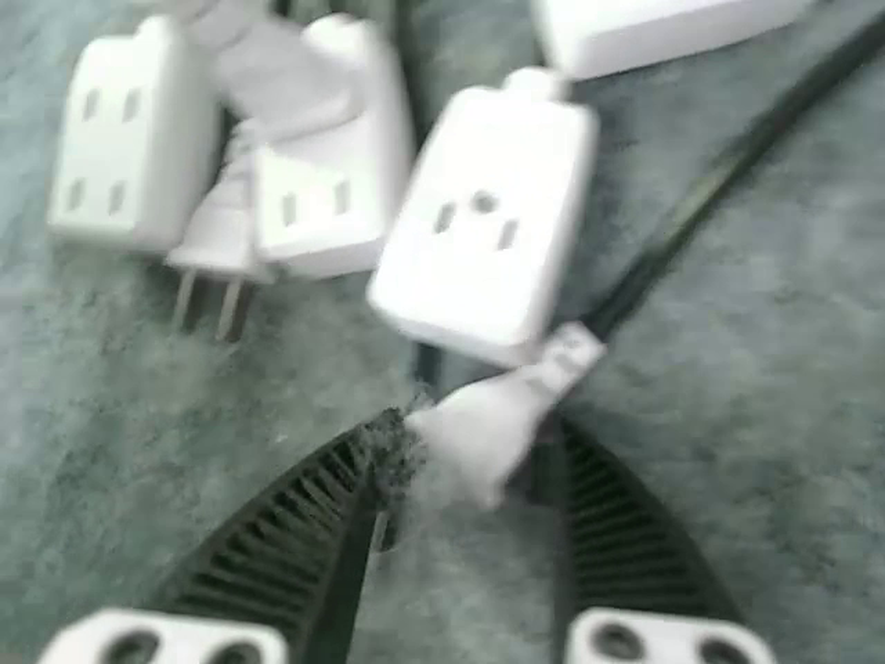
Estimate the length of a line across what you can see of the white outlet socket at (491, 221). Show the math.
Actual span ≈ 5.8 cm
Edges: (442, 346), (552, 72)
Apparent span = sqrt((552 - 442)^2 + (346 - 72)^2) = 295 px
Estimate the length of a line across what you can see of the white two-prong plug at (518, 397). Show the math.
Actual span ≈ 3.9 cm
Edges: (448, 464), (589, 331)
Apparent span = sqrt((589 - 448)^2 + (464 - 331)^2) = 194 px
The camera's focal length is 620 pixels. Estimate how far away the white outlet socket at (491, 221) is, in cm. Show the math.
Distance from the camera = focal length * actual span / apparent span = 620 * 5.8 / 295 = 12.2 cm
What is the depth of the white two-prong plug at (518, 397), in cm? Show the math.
Distance from the camera = focal length * actual span / apparent span = 620 * 3.9 / 194 = 12.5 cm
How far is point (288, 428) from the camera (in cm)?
14.6
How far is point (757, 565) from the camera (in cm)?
11.6
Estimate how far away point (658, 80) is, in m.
0.128
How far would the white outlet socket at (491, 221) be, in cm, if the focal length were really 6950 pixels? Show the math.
Distance from the camera = focal length * actual span / apparent span = 6950 * 5.8 / 295 = 136.6 cm
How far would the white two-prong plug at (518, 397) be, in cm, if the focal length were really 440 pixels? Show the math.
Distance from the camera = focal length * actual span / apparent span = 440 * 3.9 / 194 = 8.8 cm
